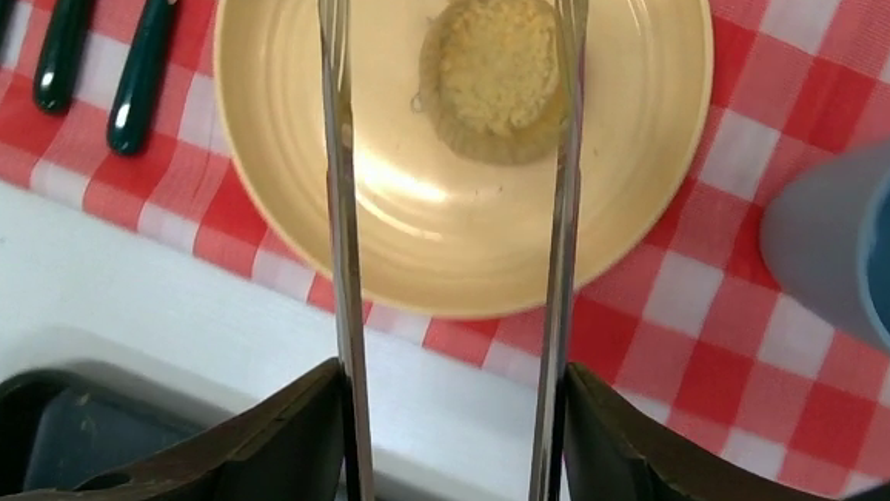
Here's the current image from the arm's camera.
If a hook dragged the blue cup at pixel (858, 238) horizontally until it lined up with the picture's centre, would it move left or right?
Left

Looking at this photo directly, which side of the picture is the blue cup at pixel (858, 238) on, right or left?
Right

